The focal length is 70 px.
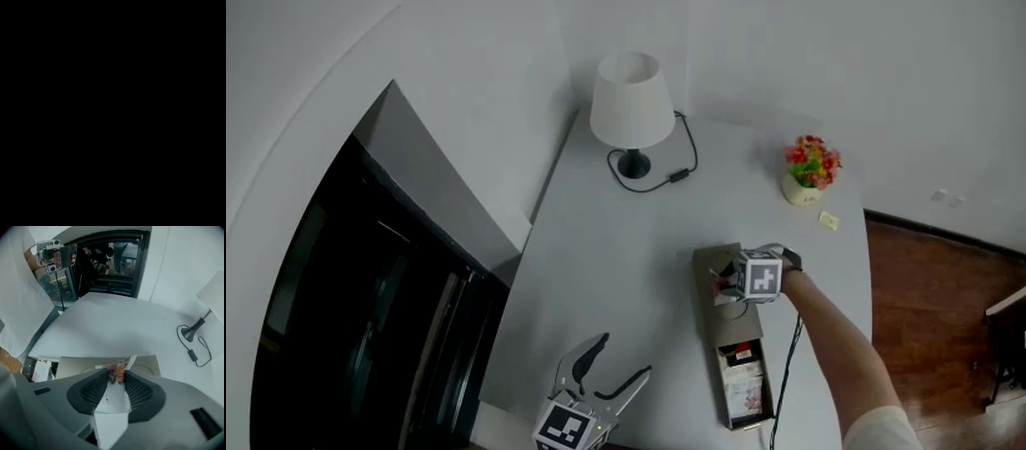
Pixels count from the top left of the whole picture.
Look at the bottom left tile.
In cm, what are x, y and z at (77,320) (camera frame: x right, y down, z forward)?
(-17.5, -8.5, 31.6)

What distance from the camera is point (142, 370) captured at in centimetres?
13.4

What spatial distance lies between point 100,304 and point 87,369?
379 mm

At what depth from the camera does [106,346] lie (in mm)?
243

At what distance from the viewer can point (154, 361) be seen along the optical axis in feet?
0.474

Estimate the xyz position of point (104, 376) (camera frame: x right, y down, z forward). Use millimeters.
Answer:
(-12, 62, 100)

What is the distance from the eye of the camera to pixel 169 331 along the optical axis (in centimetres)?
27.9

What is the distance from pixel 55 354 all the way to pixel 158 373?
1.126ft

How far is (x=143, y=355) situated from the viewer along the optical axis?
0.221 meters

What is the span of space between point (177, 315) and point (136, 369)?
54.7 centimetres

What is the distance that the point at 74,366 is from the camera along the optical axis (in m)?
0.140

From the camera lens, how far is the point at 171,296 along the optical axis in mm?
344

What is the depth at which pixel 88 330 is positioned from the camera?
282 mm

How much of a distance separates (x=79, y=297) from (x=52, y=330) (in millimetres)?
973

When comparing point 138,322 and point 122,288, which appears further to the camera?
point 122,288

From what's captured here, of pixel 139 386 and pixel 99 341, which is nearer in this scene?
pixel 139 386

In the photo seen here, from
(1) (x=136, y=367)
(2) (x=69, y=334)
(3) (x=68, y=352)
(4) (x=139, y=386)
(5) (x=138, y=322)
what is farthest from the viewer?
(5) (x=138, y=322)
